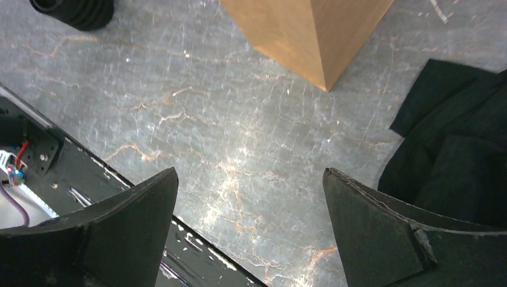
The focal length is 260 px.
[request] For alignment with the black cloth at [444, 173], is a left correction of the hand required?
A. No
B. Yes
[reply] A. No
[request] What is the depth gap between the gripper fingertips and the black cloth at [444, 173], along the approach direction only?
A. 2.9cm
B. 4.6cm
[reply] B. 4.6cm
